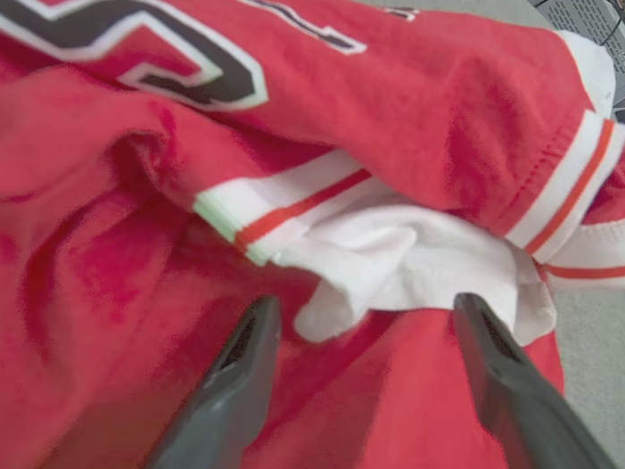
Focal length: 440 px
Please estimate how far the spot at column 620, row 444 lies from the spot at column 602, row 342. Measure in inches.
1.9 in

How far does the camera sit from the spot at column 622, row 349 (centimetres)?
22.0 cm

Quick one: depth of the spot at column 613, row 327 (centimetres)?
22.1 cm

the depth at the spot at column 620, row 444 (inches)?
7.6 in

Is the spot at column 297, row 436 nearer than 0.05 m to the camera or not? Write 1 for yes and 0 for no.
0

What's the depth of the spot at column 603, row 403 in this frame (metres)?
0.196 m

